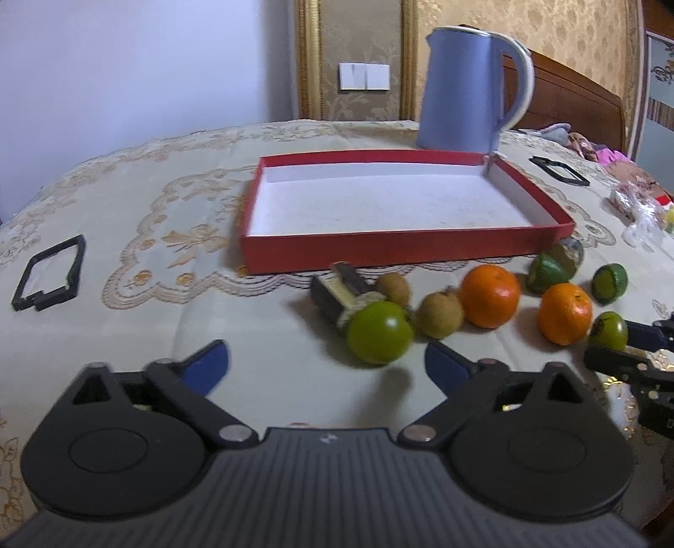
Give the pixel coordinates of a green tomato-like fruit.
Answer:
(609, 331)

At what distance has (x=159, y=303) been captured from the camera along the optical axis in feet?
0.696

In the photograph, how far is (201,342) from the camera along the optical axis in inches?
7.27

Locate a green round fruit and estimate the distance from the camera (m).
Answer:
(379, 332), 0.159 m

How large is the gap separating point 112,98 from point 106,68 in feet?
0.359

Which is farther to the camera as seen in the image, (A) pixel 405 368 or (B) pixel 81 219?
(B) pixel 81 219

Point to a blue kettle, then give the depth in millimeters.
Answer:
[467, 90], 406 millimeters

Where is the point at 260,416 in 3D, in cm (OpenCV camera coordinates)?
(-3.5, 7.8, 14.7)

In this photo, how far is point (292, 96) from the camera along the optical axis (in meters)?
0.891

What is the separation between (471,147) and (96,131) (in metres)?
1.050

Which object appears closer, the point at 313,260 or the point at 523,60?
the point at 313,260

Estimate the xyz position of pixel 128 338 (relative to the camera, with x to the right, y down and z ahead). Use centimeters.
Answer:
(-13.9, 5.0, 18.3)

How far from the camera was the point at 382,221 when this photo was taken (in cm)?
29.5

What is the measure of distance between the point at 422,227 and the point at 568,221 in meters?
0.164

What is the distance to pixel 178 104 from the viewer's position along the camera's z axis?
80.9 centimetres

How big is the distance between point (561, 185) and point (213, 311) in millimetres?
537

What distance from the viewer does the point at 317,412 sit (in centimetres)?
15.0

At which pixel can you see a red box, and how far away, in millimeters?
[405,248], 232 millimeters

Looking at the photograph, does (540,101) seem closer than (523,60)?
No

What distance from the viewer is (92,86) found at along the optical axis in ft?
2.141

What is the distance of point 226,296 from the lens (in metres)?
0.217
